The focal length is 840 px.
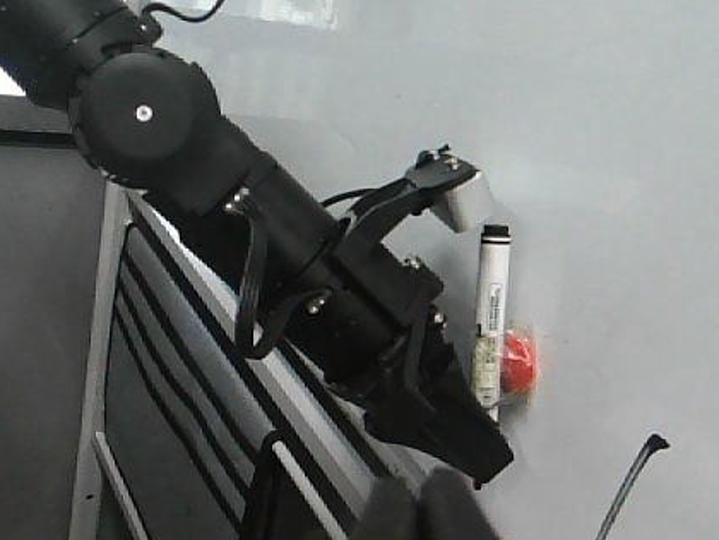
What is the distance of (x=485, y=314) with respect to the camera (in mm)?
406

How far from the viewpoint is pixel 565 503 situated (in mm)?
391

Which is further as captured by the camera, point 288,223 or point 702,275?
point 288,223

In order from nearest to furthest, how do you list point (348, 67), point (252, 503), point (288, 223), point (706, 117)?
1. point (706, 117)
2. point (288, 223)
3. point (348, 67)
4. point (252, 503)

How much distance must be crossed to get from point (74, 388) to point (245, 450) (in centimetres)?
45.6

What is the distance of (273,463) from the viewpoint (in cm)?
66.9

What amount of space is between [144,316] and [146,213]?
10.6 centimetres

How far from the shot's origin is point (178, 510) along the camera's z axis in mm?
831

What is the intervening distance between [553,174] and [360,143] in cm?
17.6

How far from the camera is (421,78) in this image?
1.586 ft

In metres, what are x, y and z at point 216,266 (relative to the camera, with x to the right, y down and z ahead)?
(-0.061, -0.001, 0.369)

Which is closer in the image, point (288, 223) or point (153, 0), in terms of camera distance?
point (288, 223)

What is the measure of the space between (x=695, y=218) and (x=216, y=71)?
49.4cm

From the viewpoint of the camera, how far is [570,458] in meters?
0.388

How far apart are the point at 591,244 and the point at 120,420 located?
2.447 feet

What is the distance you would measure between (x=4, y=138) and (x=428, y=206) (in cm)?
67.0

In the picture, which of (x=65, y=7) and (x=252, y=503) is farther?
(x=252, y=503)

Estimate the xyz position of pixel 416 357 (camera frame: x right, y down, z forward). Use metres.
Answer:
(0.025, 0.037, 0.356)

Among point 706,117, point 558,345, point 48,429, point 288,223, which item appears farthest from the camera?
point 48,429

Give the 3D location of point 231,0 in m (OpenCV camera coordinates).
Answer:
(-0.101, -0.215, 0.699)

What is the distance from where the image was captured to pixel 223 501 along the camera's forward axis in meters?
0.737

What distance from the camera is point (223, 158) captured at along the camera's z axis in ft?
1.135

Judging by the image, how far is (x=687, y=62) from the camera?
328 mm
